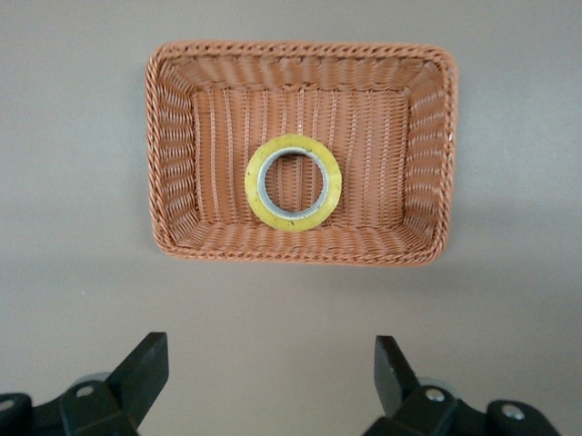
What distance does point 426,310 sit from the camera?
1.583ft

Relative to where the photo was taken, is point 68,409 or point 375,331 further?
point 375,331

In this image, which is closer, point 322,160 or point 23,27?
point 322,160

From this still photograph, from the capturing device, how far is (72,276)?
1.605ft

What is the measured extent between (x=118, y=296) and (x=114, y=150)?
20.2 cm

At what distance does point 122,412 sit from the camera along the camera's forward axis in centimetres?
9.2

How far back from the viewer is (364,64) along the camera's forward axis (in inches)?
15.79

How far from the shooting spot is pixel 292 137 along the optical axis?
40.1 centimetres

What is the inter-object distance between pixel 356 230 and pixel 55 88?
0.435 metres

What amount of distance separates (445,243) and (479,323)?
16.1 centimetres

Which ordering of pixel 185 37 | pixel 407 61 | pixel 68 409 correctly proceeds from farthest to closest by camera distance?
1. pixel 185 37
2. pixel 407 61
3. pixel 68 409

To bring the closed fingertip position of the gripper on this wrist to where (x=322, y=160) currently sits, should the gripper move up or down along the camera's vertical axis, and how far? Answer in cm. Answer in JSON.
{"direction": "up", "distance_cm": 13.2}

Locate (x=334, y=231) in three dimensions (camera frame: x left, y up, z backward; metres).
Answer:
(-0.052, -0.012, -0.460)

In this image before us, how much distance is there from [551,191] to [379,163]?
23.0 cm

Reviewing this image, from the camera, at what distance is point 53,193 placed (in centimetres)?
47.4

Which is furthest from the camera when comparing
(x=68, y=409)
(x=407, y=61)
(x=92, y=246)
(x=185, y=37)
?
(x=92, y=246)

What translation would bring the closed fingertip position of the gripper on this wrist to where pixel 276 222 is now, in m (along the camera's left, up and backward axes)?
(0.010, 0.062, -0.249)

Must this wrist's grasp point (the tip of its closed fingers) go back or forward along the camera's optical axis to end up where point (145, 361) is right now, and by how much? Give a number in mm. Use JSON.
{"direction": "back", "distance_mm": 35}

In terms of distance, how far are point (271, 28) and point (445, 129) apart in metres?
0.246

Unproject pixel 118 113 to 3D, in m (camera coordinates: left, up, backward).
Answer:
(0.229, 0.142, -0.458)

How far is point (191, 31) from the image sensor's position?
44.2cm

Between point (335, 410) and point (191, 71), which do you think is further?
point (335, 410)

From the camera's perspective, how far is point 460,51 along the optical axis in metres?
0.437

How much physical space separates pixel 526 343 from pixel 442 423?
0.498 meters

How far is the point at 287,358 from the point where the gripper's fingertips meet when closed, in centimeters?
35.8

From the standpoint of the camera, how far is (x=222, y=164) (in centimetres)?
45.6

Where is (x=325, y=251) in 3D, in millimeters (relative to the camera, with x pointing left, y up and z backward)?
(-37, -35, -422)
